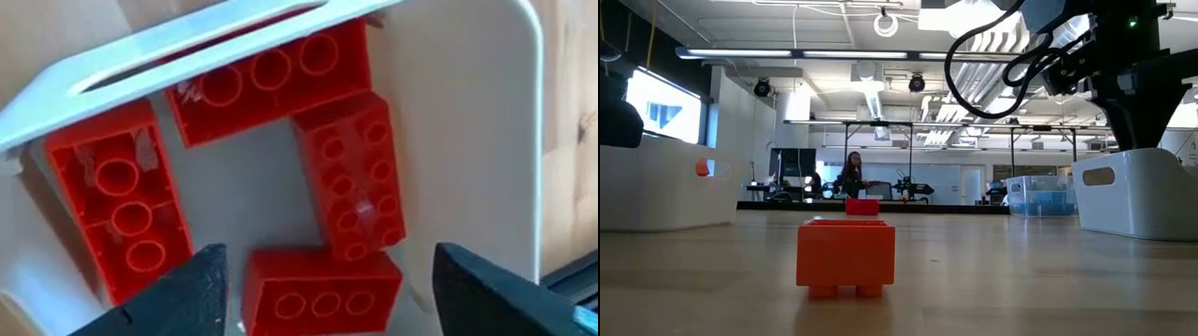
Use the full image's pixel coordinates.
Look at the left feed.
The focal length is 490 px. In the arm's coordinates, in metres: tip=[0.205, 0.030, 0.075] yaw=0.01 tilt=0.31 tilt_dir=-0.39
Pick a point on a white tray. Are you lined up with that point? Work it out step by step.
White tray: at (477, 105)
Where the gripper would land: (250, 126)
Gap right in the picture: about 0.053 m
Gap up in the picture: about 0.022 m
Picture right, in the arm's axes = (cos(yaw), sin(yaw)) = (cos(0.01), sin(0.01)) = (1.000, 0.010)
Picture up, in the arm's axes = (-sin(yaw), cos(yaw)) = (-0.010, 1.000)
Move = gap right * picture right + gap up * picture up = 0.053 * (1.000, 0.010) + 0.022 * (-0.010, 1.000) = (0.053, 0.023) m
Goal = tip + move = (0.205, 0.030) + (0.053, 0.023) = (0.258, 0.053) m
Distance to move = sqrt(0.053^2 + 0.023^2) = 0.058 m
Lined up (within 0.02 m)? 0.058 >= 0.02, so no
